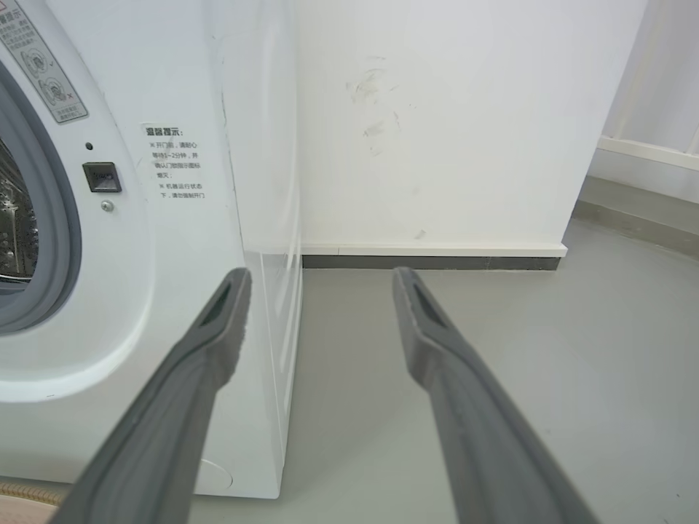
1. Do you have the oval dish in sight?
no
2. what depth is the dark skirting at (434, 260) at
~0.993 m
3. How far is it from the surface at (228, 408) over to the surface at (526, 327)?
~0.698 m
